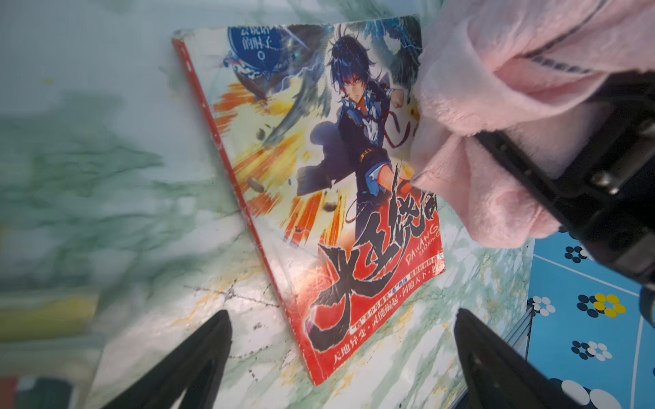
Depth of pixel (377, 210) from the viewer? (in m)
0.173 m
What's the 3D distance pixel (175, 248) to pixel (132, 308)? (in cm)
2.8 cm
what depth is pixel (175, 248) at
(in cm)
10.8 cm
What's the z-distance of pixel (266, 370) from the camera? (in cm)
14.5 cm
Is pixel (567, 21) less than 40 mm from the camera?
nope
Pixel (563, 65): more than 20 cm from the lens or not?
nope
